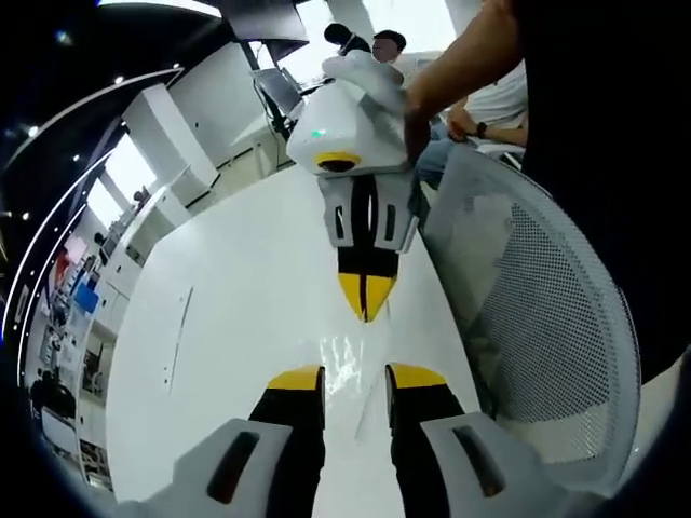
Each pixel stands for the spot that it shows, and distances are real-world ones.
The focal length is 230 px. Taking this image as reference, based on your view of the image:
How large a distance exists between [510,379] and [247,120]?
512.9 cm

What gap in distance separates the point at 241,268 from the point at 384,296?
415 mm

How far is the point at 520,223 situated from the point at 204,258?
0.737 m

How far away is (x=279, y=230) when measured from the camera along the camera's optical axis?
529 millimetres

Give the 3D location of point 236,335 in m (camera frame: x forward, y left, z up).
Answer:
(0.373, 0.213, -0.142)

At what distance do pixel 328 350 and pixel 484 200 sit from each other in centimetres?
29.5

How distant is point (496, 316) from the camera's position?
0.803ft

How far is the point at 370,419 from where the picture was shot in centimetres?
23.0

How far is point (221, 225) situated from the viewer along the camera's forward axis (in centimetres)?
67.3

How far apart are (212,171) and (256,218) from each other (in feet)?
13.954

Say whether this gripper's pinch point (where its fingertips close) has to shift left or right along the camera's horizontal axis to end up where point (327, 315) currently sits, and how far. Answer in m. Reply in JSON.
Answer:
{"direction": "left", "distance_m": 0.034}

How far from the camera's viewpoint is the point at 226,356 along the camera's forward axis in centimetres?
34.8

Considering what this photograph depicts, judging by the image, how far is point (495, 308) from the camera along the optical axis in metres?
0.249

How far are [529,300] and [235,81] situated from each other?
5.149 metres

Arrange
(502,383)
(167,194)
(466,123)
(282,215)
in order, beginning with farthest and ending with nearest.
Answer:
(167,194) > (466,123) > (282,215) > (502,383)

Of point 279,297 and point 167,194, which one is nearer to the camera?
point 279,297

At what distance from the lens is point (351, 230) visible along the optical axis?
0.181 metres

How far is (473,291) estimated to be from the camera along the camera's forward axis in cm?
28.5

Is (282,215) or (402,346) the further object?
(282,215)

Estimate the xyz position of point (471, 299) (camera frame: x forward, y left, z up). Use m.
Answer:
(0.289, -0.171, -0.057)

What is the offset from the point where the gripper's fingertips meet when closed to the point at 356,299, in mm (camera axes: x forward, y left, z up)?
(67, -7, 16)

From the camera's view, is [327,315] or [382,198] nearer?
[382,198]

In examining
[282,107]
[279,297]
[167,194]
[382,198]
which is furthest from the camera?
[167,194]

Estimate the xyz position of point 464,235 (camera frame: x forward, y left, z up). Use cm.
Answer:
(29.7, -16.2, 3.3)

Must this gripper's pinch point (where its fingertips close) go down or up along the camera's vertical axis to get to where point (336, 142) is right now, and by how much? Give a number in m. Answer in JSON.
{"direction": "up", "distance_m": 0.111}

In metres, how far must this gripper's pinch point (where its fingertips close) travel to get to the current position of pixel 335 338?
0.203

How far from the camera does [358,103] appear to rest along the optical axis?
105 mm
